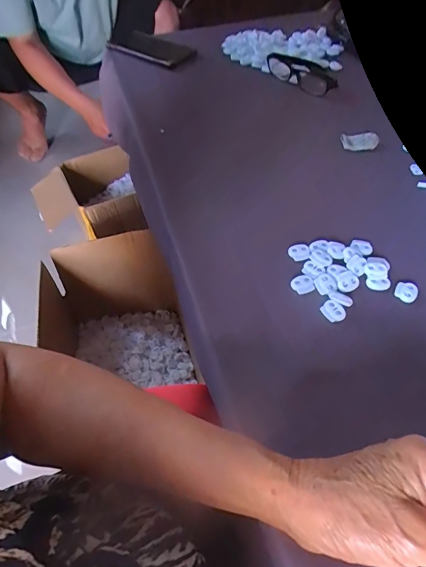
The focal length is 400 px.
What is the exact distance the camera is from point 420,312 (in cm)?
37.2

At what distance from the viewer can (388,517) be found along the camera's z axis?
0.195 m

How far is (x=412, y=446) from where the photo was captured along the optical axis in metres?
0.217

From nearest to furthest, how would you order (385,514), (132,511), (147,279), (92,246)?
(385,514) < (132,511) < (92,246) < (147,279)

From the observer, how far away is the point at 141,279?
2.815 feet

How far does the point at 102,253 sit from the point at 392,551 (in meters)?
0.687

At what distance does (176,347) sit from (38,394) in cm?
59.6

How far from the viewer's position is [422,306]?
1.232 feet

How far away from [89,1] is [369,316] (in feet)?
4.548

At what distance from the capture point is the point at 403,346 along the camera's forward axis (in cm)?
35.3

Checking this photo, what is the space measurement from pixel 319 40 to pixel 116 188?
0.657m

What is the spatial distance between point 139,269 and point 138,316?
141mm

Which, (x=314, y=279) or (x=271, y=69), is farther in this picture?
(x=271, y=69)

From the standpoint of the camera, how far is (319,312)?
0.369 meters

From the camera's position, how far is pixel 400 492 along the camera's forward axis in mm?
203

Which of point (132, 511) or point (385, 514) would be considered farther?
point (132, 511)

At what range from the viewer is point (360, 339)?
1.170 feet

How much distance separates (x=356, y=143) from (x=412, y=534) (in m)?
0.476

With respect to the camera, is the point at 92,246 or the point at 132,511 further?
the point at 92,246

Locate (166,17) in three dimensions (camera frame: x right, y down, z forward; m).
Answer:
(-0.160, -0.909, 1.350)

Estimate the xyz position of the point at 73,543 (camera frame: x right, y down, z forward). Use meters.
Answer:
(-0.086, 0.161, 0.246)

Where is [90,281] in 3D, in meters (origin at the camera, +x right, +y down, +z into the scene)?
(-0.253, -0.005, 0.820)

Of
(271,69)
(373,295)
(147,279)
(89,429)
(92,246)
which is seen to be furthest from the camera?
(147,279)
